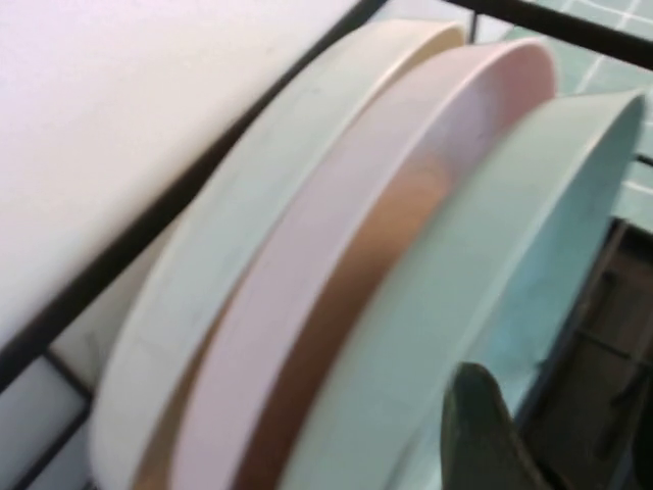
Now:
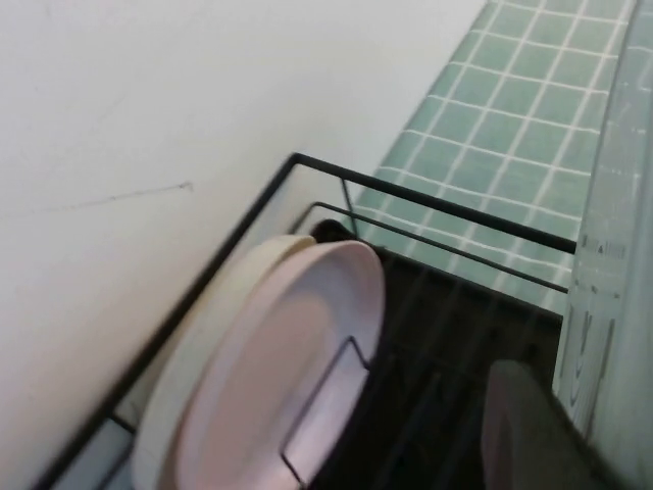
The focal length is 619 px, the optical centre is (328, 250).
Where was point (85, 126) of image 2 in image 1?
out of view
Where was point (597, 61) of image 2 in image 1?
out of view
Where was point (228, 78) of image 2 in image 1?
out of view
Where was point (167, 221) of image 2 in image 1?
out of view
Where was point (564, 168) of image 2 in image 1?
out of view
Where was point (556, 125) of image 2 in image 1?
out of view
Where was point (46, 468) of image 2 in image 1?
out of view
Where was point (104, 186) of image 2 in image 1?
out of view
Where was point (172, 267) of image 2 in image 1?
[199, 74]
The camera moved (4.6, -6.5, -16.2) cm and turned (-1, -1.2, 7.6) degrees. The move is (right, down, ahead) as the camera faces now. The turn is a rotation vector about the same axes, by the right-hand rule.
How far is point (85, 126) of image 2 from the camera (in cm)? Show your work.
Same point in image 1: out of view, so can't triangulate
Depth ~ 28.1 cm
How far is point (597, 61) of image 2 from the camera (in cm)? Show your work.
Same point in image 1: out of view, so can't triangulate
Depth ~ 60.8 cm
